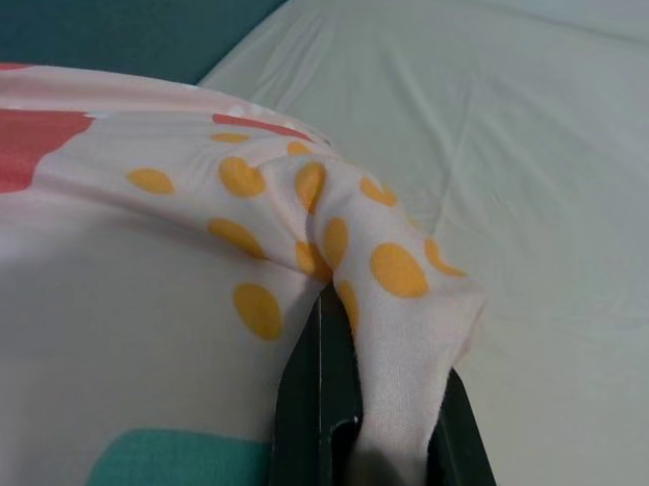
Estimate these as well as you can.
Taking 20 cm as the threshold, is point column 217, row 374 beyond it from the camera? no
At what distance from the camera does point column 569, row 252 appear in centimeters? 42.9
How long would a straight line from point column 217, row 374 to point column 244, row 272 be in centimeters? 2.6
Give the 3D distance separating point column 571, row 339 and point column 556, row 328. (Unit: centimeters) 1.4
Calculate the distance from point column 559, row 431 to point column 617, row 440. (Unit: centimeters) 4.1
